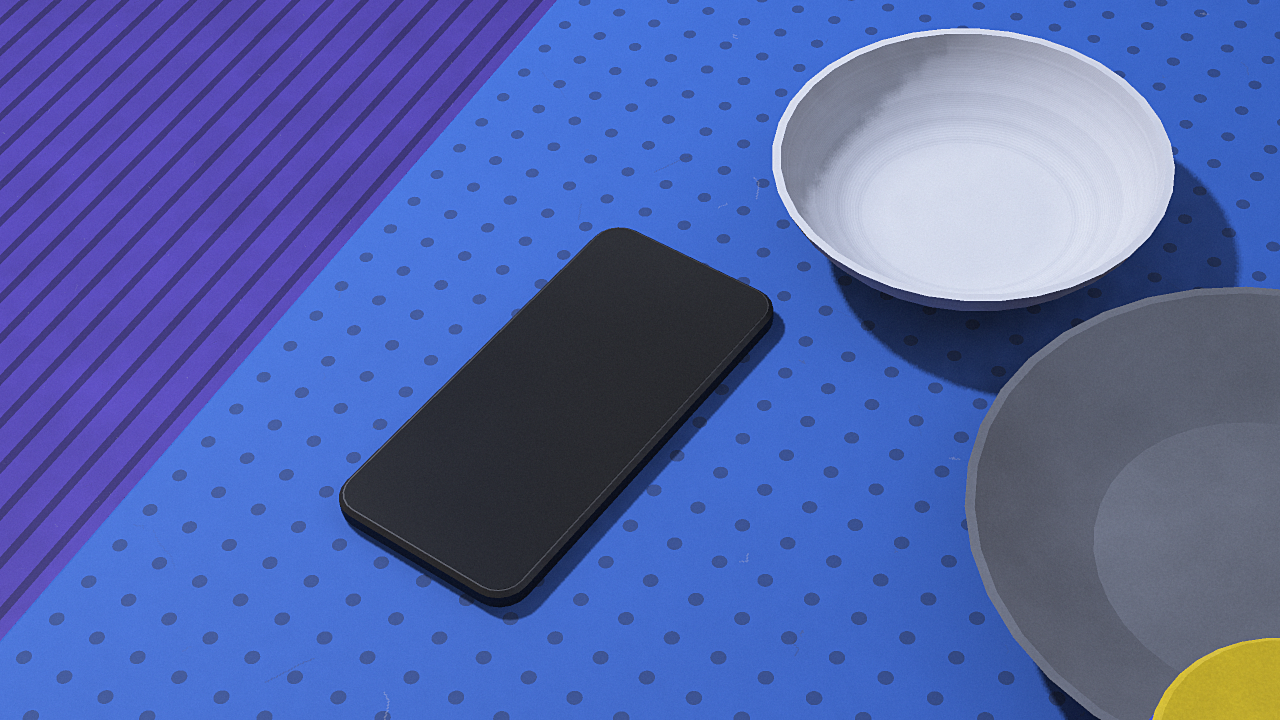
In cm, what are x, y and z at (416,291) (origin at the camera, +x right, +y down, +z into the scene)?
(-7.9, -2.4, 74.2)

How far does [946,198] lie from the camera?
2.473ft

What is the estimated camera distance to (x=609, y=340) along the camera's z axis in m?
0.71

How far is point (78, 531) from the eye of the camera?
1460 millimetres

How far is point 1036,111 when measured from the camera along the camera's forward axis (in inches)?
30.27

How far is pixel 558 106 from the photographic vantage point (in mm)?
804

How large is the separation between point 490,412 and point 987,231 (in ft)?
0.62

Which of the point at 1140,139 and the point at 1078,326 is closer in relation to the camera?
the point at 1078,326

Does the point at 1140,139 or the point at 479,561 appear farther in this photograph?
the point at 1140,139

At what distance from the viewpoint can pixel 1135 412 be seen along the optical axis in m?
0.68

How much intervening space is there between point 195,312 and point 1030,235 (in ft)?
3.21

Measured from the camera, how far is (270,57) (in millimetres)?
1791

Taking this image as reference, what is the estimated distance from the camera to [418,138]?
67.44 inches

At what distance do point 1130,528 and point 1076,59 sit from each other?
193 mm

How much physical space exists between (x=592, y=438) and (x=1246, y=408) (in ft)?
0.70

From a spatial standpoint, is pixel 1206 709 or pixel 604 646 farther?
pixel 604 646

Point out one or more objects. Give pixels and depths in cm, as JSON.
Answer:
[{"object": "phone", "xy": [555, 415], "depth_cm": 69.0}]

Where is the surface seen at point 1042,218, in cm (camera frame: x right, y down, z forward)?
(14.3, -5.0, 74.5)
